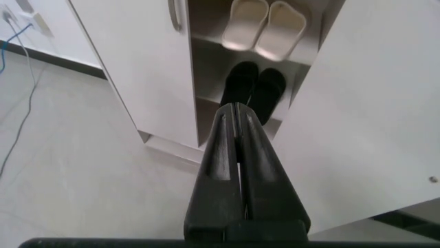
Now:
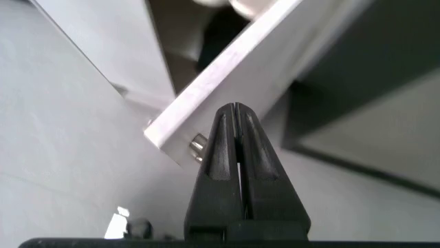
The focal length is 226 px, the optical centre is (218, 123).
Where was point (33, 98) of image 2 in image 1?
[63, 146]
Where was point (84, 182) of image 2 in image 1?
[98, 230]
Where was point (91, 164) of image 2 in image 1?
[107, 212]
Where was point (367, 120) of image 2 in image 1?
hidden
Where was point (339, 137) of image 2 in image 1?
hidden
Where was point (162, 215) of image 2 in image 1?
out of view
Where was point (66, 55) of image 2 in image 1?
[99, 109]
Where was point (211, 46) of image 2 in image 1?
[235, 94]
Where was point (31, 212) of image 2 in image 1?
out of view
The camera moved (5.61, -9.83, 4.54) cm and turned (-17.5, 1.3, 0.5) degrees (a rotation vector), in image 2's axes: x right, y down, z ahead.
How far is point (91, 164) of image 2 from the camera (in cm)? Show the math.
In image 1: (107, 212)
Lens distortion: small
Without the rotation = (107, 212) rotated by (17.5, -1.3, -0.5) degrees = (109, 140)
Shift in y = 140 − 164 = -24 px
Pixels from centre = 140 − 123 = 17 px
Depth = (focal length × move down − pixels from centre × move ahead) / shift = (226 × (-9.83) − 17 × 4.54) / (-24) = (-2221.58 − 77.18) / (-24) = -2298.76 / (-24) = 95.8 cm
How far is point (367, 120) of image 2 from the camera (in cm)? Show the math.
In image 1: hidden, so can't triangulate
Estimated depth ≈ 47.9 cm
